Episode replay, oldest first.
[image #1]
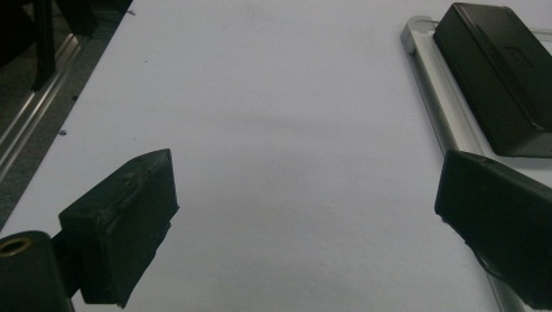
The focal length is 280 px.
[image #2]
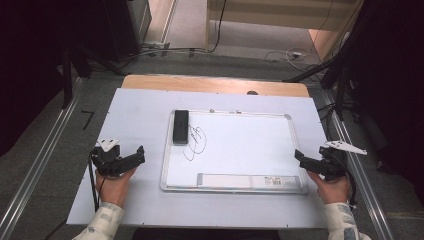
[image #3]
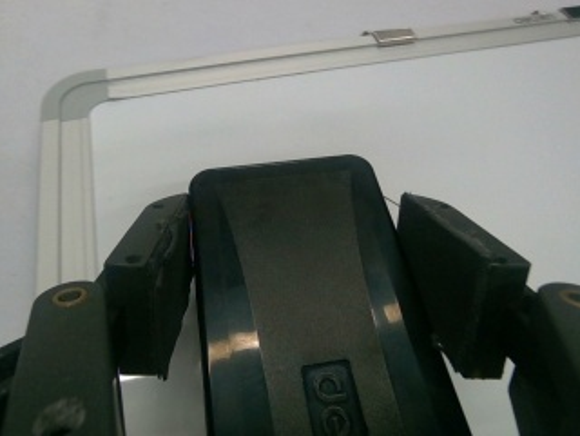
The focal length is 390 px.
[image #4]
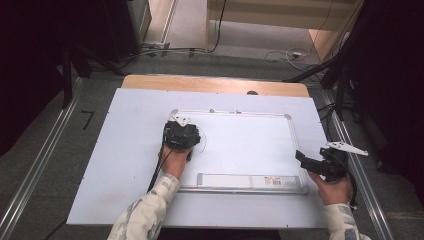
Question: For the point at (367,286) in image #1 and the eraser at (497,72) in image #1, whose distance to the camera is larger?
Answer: the eraser at (497,72) in image #1

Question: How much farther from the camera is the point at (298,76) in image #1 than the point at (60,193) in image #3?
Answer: 8.4 centimetres

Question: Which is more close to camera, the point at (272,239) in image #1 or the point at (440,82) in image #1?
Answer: the point at (272,239) in image #1

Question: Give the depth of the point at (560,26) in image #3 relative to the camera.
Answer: 20.4 centimetres

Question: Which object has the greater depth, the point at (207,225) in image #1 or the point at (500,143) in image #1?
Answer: the point at (500,143) in image #1

